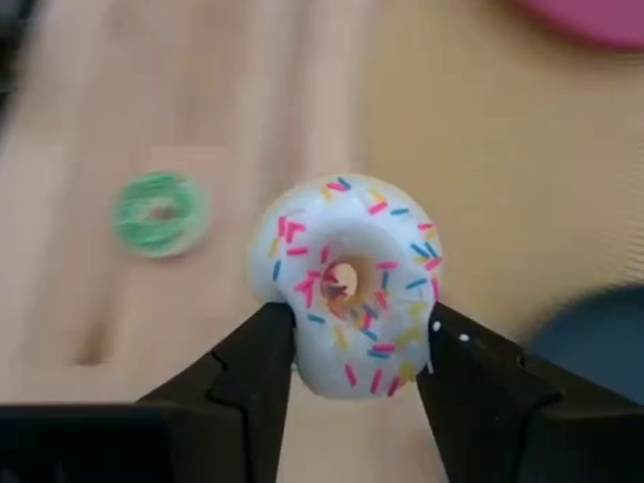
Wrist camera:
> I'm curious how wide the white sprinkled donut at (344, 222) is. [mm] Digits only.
42
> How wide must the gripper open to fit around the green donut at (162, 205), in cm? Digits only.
5.1
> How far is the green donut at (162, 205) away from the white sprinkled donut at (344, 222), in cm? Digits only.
17.7
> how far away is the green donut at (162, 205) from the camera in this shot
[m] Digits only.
0.251
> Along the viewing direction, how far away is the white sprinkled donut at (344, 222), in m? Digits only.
0.099
